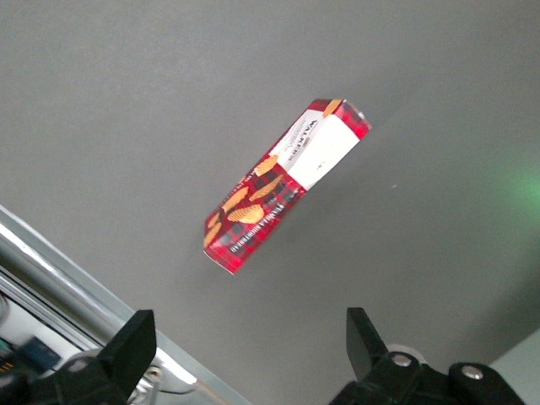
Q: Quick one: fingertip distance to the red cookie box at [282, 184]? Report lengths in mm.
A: Around 186 millimetres, I'd say.
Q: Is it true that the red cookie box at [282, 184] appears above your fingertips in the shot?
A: Yes.
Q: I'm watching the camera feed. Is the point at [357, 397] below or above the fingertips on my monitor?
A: In the picture, the point at [357, 397] is below the fingertips.
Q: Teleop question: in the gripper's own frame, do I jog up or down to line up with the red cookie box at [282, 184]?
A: Move up.
